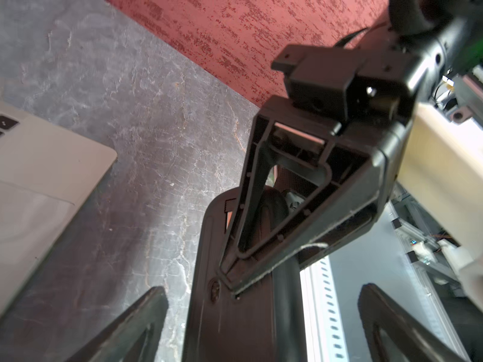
find the forward offset of the laptop from the fingertips along the gripper's pointing direction
Use centimetres. Answer: 13.6
From the wrist cam's point of view, where is the laptop relative to the gripper's aim, horizontally and vertically? Use centimetres. Use signs: + is left and up. Answer: +23.6, +0.1
